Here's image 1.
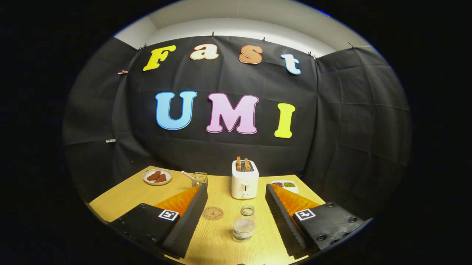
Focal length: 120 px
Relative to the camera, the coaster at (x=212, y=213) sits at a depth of thirty-seven centimetres.
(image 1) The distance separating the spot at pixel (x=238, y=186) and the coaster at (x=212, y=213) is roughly eighteen centimetres.
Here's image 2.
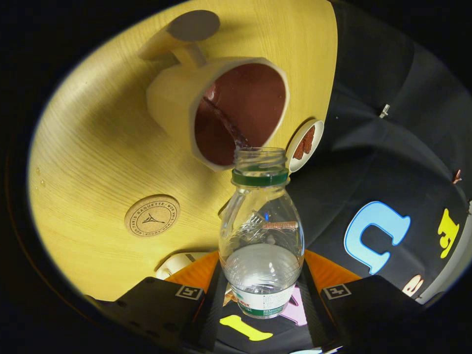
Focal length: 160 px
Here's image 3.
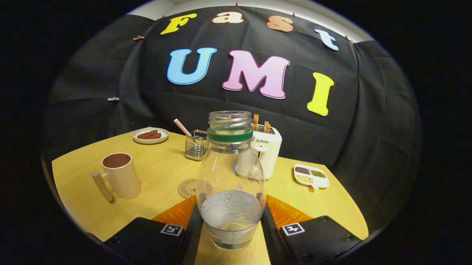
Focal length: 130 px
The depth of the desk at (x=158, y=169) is thirty-three centimetres.
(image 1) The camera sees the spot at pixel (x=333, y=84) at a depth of seventy-two centimetres.
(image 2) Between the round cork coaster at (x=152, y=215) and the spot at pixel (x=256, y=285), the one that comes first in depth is the spot at pixel (x=256, y=285).
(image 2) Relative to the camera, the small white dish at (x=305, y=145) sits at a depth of forty-seven centimetres.
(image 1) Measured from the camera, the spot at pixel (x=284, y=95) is eighty-two centimetres away.
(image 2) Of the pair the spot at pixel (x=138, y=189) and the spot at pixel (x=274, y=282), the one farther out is the spot at pixel (x=138, y=189).
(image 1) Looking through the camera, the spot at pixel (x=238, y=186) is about forty-nine centimetres away.
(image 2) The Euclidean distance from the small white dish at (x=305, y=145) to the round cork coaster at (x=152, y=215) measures forty-seven centimetres.
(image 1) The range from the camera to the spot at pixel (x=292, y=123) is eighty-five centimetres.
